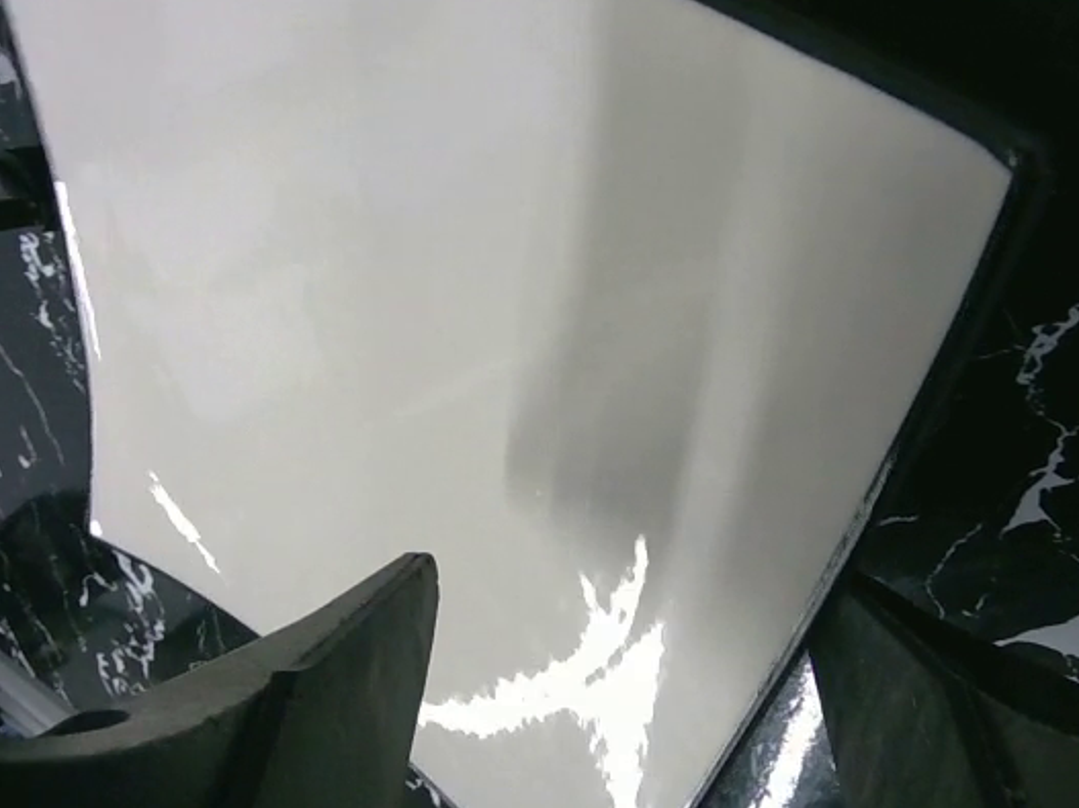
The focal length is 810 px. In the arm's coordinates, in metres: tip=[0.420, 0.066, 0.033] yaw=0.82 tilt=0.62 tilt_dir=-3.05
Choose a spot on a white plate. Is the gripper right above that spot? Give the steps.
White plate: pixel (533, 277)
Spot straight below the gripper: (641, 547)
Gap right in the picture ≈ -0.022 m
Gap up in the picture ≈ 0.051 m
Picture right, in the arm's axes = (cos(yaw), sin(yaw)) = (cos(0.82), sin(0.82)) = (0.682, 0.731)
Picture up, in the arm's axes = (-sin(yaw), cos(yaw)) = (-0.731, 0.682)
Move = gap right × picture right + gap up × picture up = -0.022 × (0.682, 0.731) + 0.051 × (-0.731, 0.682) = (-0.052, 0.019) m
New position = tip + move = (0.420, 0.066) + (-0.052, 0.019) = (0.368, 0.085) m
Length of the move = √((-0.052)² + 0.019²) = 0.055 m
Lined up (within 0.02 m)? 0.055 ≥ 0.02, so no
